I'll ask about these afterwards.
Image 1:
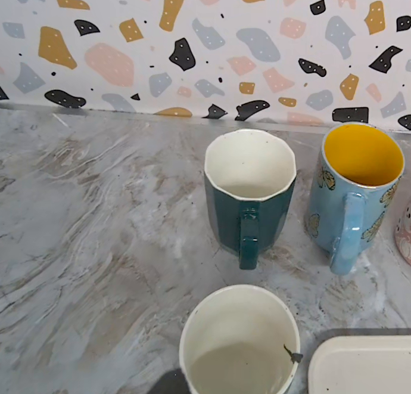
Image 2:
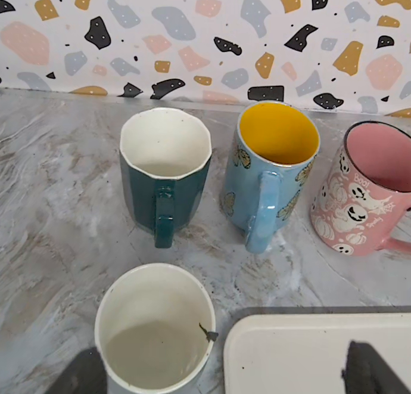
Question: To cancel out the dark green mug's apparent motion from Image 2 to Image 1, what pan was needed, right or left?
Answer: right

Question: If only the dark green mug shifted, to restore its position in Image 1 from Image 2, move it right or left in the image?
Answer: right

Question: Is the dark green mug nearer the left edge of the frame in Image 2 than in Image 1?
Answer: yes

